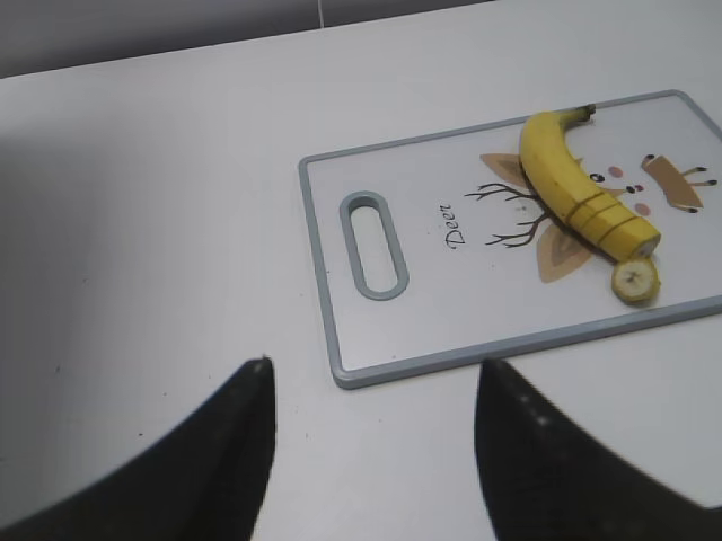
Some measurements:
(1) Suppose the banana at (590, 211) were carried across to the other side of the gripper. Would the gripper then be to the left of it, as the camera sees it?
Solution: No.
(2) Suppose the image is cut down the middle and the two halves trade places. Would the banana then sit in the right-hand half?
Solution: No.
